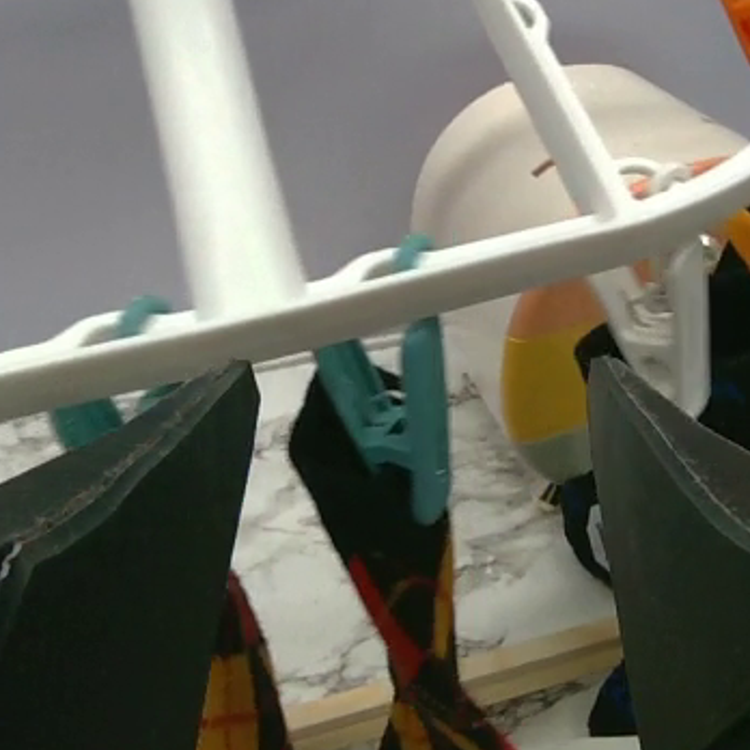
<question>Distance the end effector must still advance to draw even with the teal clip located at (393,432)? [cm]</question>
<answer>0.6 centimeters</answer>
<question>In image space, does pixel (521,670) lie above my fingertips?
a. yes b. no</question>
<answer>b</answer>
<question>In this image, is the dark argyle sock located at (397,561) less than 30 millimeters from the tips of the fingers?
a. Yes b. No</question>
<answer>b</answer>
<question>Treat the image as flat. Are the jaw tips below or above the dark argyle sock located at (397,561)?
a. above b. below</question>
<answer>a</answer>
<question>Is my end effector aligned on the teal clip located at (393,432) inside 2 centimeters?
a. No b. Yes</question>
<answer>a</answer>
